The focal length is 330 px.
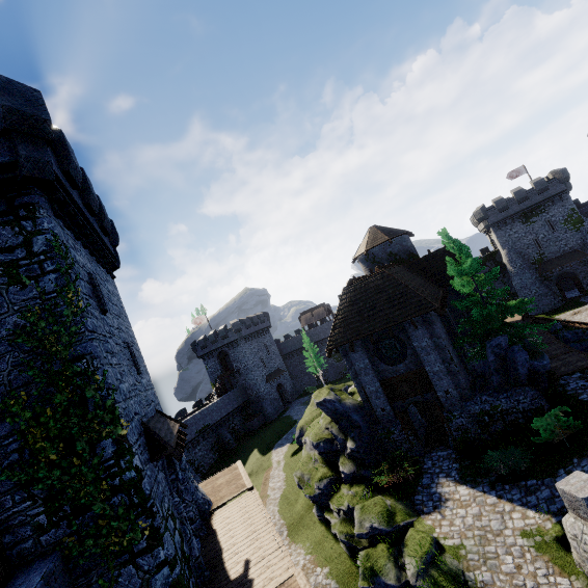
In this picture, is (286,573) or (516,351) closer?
(286,573)

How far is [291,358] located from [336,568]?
169 ft

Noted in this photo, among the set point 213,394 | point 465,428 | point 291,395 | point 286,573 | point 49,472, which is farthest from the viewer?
point 291,395

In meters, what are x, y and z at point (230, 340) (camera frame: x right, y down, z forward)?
(-10.95, 7.89, 57.18)

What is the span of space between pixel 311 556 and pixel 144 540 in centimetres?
1425

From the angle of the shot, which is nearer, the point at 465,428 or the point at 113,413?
the point at 113,413

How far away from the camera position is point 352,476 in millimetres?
19323

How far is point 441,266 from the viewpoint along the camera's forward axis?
29.8m

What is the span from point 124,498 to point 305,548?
624 inches

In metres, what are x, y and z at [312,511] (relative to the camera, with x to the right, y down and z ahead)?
(1.21, 14.50, 22.82)

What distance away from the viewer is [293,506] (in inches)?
988

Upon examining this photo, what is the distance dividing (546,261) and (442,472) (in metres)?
42.6

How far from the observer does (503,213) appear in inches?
1889

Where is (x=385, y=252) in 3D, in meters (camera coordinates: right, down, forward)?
(8.65, -3.88, 31.29)

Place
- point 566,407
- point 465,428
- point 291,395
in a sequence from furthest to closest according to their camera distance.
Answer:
point 291,395, point 465,428, point 566,407

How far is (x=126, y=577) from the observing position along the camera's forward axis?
8715 millimetres

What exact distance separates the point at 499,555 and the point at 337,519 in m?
8.28

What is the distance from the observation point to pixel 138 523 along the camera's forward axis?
8.99 m

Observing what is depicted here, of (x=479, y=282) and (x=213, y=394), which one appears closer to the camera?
(x=479, y=282)

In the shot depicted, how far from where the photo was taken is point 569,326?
1012 inches

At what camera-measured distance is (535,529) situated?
12.7 metres

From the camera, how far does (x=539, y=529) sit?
12.7 metres

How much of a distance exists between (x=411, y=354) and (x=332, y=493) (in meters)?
9.33
